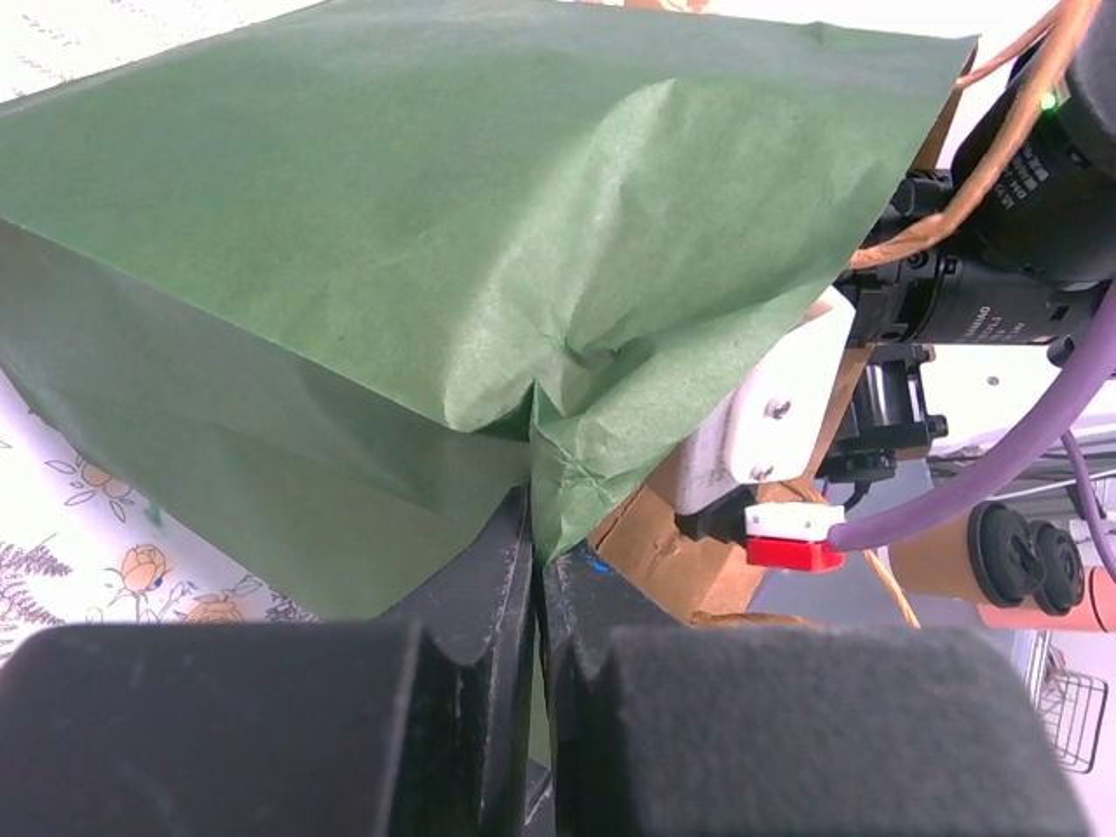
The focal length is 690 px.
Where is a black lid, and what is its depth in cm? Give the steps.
Position in the image: (1059, 593)
Edges: (1056, 527), (1061, 615)
Size in the image = √((1061 - 1056)² + (615 - 527)²) = 88 px
Physical size ≈ 7.9 cm
Depth = focal length × physical size / size in the image = 690 × 7.9 / 88 = 61.9 cm
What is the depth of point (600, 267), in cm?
14.0
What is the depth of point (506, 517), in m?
0.118
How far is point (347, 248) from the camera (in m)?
0.140
